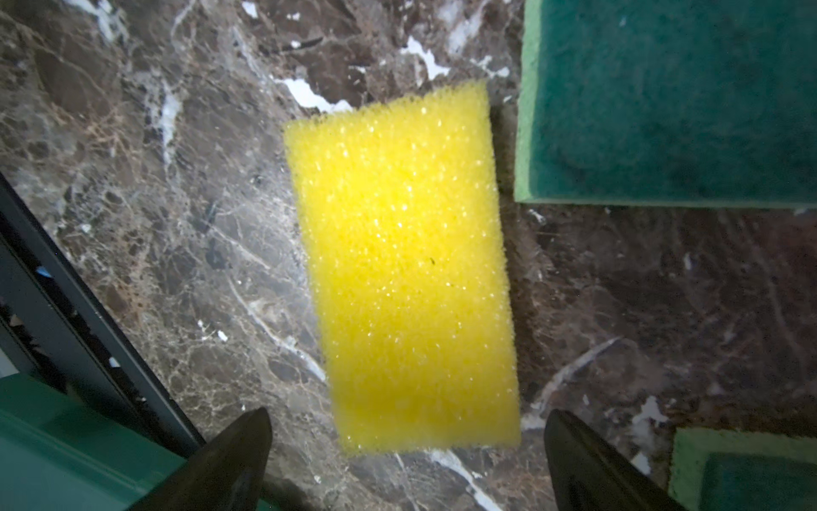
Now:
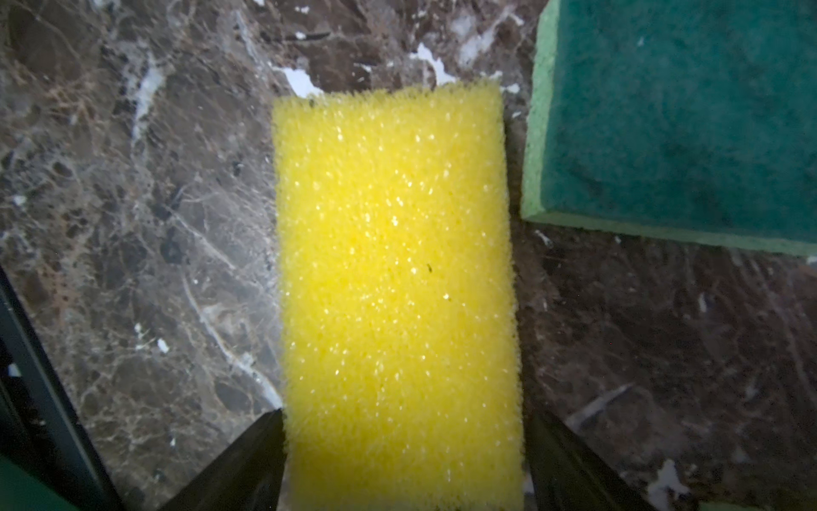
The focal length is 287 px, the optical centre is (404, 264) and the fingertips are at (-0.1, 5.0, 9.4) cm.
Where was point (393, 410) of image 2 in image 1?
[412, 376]
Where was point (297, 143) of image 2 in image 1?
[308, 162]
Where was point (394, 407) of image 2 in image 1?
[413, 373]
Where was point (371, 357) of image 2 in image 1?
[391, 337]
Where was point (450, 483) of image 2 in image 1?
[462, 427]
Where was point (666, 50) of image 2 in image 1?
[649, 27]
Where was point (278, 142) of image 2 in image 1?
[292, 162]
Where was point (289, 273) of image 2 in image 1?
[316, 275]
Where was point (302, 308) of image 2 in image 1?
[331, 302]
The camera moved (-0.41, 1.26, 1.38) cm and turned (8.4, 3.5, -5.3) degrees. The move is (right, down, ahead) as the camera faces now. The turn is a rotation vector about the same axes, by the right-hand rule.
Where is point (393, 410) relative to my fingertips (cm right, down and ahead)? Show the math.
In image 1: (412, 376)
Lens distortion: small
With the camera's turn undone = (412, 376) rotated by (-8.4, -3.5, 5.3) degrees = (381, 427)
Shift in y = 427 - 410 = 17 px
Pixels from centre = 427 - 264 = 163 px
Depth = (focal length * move down - pixels from centre * move ahead) / shift = (287 * 1.26 - 163 * 1.38) / 17 = (361.62 - 224.94) / 17 = 136.68 / 17 = 8.0 cm
Right of the camera ~ -0.3 cm
Down from the camera ~ 3.8 cm
Offset = (right, down, depth) - fingertips = (-0.3, 3.8, 8.0) - (-0.1, 5.0, 9.4) = (-0.2, -1.2, -1.4) cm
If I closed now, would that point be between the fingertips? maybe
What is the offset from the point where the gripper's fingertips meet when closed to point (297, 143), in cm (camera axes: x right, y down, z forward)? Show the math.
In image 1: (308, 162)
Lens distortion: small
With the camera's turn undone = (308, 162) rotated by (-8.4, -3.5, 5.3) degrees = (300, 197)
Shift in y = 197 - 143 = 54 px
Pixels from centre = 197 - 264 = -67 px
Depth = (focal length * move down - pixels from centre * move ahead) / shift = (287 * 1.26 - (-67) * 1.38) / 54 = (361.62 - (-92.46)) / 54 = 454.08 / 54 = 8.4 cm
Right of the camera ~ -3.2 cm
Down from the camera ~ -3.3 cm
Offset = (right, down, depth) - fingertips = (-3.2, -3.3, 8.4) - (-0.1, 5.0, 9.4) = (-3.1, -8.3, -1.0) cm
If I closed now, would that point be between the fingertips? no
